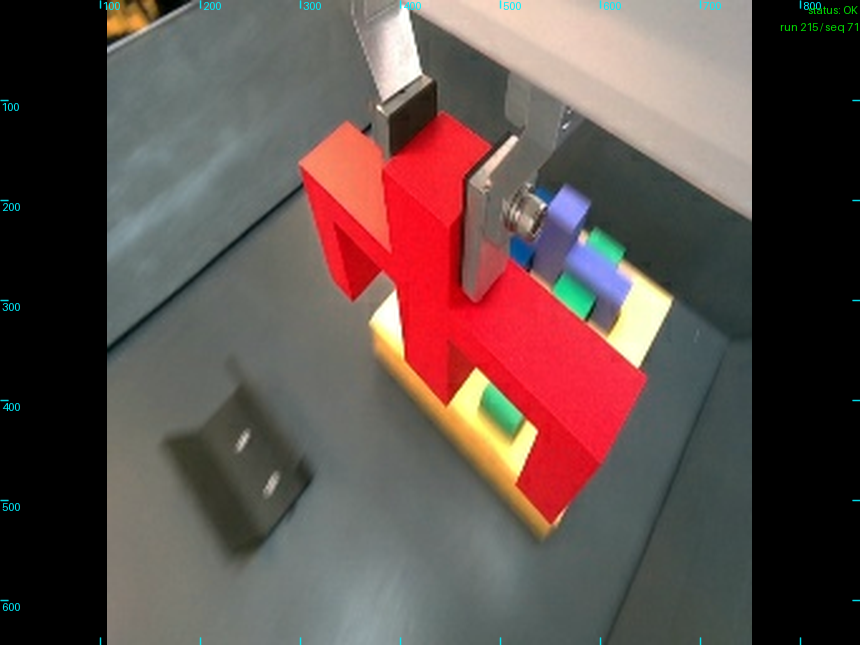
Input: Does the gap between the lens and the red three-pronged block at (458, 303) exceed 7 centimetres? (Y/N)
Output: Y
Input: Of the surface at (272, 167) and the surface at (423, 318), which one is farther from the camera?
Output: surface at (272, 167)
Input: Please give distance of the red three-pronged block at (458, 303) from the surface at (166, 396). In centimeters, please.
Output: 41.8
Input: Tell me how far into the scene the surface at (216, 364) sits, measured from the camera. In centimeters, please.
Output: 45.2
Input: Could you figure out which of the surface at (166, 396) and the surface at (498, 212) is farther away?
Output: surface at (166, 396)
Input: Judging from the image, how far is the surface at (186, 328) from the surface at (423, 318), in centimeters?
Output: 41.4
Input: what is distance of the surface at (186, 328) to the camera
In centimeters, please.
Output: 47.2
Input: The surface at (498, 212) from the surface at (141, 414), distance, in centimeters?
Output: 46.5
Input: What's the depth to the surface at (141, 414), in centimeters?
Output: 42.6
